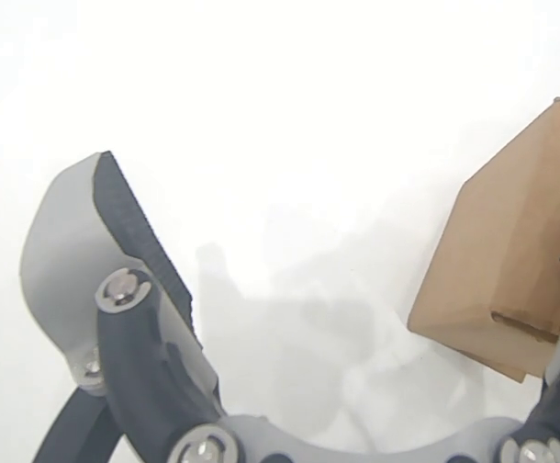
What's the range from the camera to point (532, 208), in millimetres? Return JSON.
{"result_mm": 116}

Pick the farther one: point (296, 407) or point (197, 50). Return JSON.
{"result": "point (197, 50)"}

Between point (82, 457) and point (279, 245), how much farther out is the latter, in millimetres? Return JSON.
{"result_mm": 114}

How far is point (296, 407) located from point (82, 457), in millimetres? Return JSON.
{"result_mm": 112}

